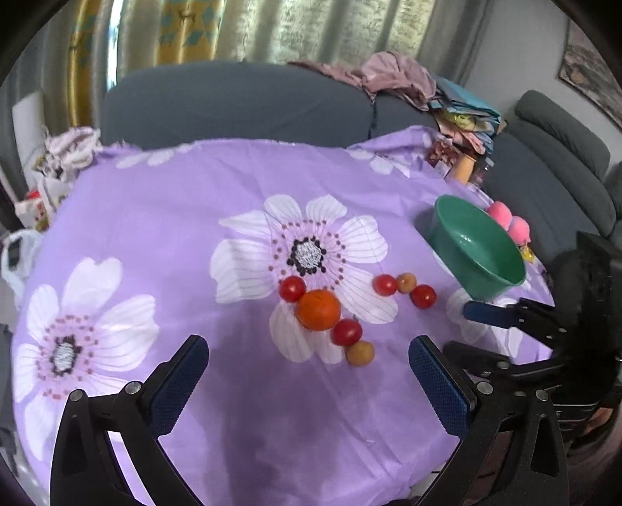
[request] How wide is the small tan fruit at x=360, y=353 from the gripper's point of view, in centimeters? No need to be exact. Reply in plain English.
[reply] A gripper closing on the small tan fruit at x=360, y=353 needs an opening of about 3 centimeters.
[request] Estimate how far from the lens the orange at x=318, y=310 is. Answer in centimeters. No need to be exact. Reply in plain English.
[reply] Looking through the camera, the orange at x=318, y=310 is about 22 centimeters away.
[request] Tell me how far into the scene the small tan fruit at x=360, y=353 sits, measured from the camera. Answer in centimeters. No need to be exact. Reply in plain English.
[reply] The small tan fruit at x=360, y=353 is at a depth of 21 centimeters.
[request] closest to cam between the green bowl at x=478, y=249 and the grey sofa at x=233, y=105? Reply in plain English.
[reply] Between the green bowl at x=478, y=249 and the grey sofa at x=233, y=105, the lens is nearest to the green bowl.
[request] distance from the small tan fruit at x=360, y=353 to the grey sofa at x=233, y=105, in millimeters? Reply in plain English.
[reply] The real-world distance between the small tan fruit at x=360, y=353 and the grey sofa at x=233, y=105 is approximately 579 millimeters.
